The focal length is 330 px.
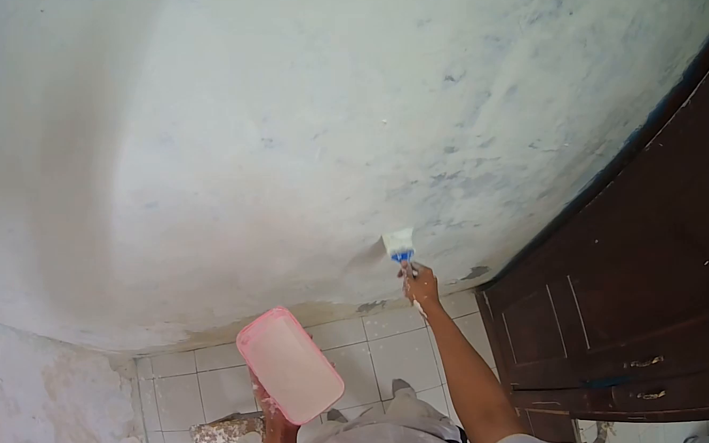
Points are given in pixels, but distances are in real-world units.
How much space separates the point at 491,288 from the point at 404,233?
91.1 centimetres

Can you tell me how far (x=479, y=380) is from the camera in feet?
1.408

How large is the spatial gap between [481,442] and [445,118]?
44.5cm

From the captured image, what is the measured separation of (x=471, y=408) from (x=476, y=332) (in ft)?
4.014

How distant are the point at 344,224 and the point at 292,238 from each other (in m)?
0.109

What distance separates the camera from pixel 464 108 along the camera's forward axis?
0.417 m

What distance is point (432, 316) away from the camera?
0.575m

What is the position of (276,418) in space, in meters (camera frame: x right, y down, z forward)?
(-0.133, 0.327, 0.467)

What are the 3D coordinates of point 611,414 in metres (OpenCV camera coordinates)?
(0.774, 0.537, 0.618)

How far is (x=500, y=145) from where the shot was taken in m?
0.510

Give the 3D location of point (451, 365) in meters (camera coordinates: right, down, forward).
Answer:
(0.162, 0.235, 0.490)

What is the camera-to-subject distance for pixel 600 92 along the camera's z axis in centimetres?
41.5

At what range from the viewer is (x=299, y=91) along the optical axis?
1.103 feet

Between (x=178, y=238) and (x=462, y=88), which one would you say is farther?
(x=178, y=238)

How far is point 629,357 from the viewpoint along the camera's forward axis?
23.06 inches

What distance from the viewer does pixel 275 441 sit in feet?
1.474

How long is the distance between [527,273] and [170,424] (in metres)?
1.875

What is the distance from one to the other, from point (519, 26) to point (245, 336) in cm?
60.9

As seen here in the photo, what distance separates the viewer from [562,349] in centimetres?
87.6
